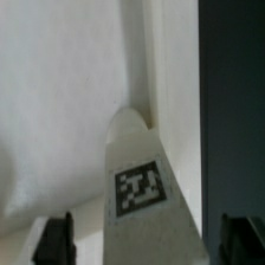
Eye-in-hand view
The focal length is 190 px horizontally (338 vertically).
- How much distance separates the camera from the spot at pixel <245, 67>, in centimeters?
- around 15.2 centimeters
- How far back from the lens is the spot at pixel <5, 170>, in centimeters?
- around 13.5 centimeters
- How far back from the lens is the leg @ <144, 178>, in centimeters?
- around 8.6 centimeters
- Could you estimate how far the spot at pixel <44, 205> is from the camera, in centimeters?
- around 14.4 centimeters
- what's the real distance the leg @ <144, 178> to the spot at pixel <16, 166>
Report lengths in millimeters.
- around 103 millimeters
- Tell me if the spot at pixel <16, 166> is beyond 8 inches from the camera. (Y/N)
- N
